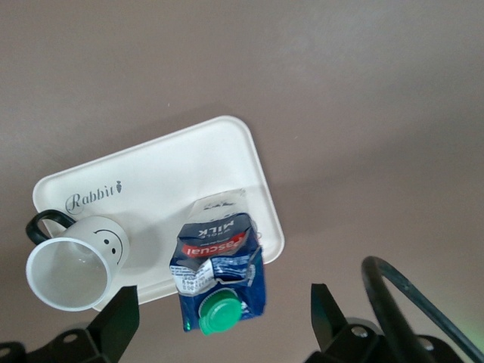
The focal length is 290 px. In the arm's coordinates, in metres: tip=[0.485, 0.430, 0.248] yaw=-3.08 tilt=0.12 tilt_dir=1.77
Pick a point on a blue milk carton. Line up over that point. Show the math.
Blue milk carton: pixel (215, 264)
Where the gripper would land: (231, 185)
Error right in the picture ≈ -0.009 m
Error up in the picture ≈ -0.015 m
Picture right, in the arm's axes = (cos(yaw), sin(yaw)) = (cos(-3.08), sin(-3.08)) = (-0.998, -0.062)
Picture up, in the arm's axes = (-sin(yaw), cos(yaw)) = (0.062, -0.998)
Move = error right × picture right + error up × picture up = -0.009 × (-0.998, -0.062) + (-0.015) × (0.062, -0.998) = (0.008, 0.016) m
New position = tip + move = (0.485, 0.430) + (0.008, 0.016) = (0.493, 0.446) m
Distance to move = √(0.008² + 0.016²) = 0.018 m
Already lined up (within 0.02 m)? 0.018 < 0.02, so yes
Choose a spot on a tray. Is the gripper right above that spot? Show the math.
Tray: pixel (145, 185)
Where the gripper would land: (231, 185)
Error right in the picture ≈ -0.116 m
Error up in the picture ≈ 0.002 m
Picture right, in the arm's axes = (cos(yaw), sin(yaw)) = (cos(-3.08), sin(-3.08)) = (-0.998, -0.062)
Picture up, in the arm's axes = (-sin(yaw), cos(yaw)) = (0.062, -0.998)
Move = error right × picture right + error up × picture up = -0.116 × (-0.998, -0.062) + 0.002 × (0.062, -0.998) = (0.116, 0.005) m
New position = tip + move = (0.485, 0.430) + (0.116, 0.005) = (0.601, 0.435) m
Distance to move = √(0.116² + 0.005²) = 0.116 m
Lined up (within 0.02 m)? 0.116 ≥ 0.02, so no
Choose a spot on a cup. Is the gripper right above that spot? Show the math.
Cup: pixel (72, 266)
Where the gripper would land: (231, 185)
Error right in the picture ≈ -0.214 m
Error up in the picture ≈ -0.101 m
Picture right, in the arm's axes = (cos(yaw), sin(yaw)) = (cos(-3.08), sin(-3.08)) = (-0.998, -0.062)
Picture up, in the arm's axes = (-sin(yaw), cos(yaw)) = (0.062, -0.998)
Move = error right × picture right + error up × picture up = -0.214 × (-0.998, -0.062) + (-0.101) × (0.062, -0.998) = (0.207, 0.114) m
New position = tip + move = (0.485, 0.430) + (0.207, 0.114) = (0.692, 0.544) m
Distance to move = √(0.207² + 0.114²) = 0.236 m
Lined up (within 0.02 m)? 0.236 ≥ 0.02, so no
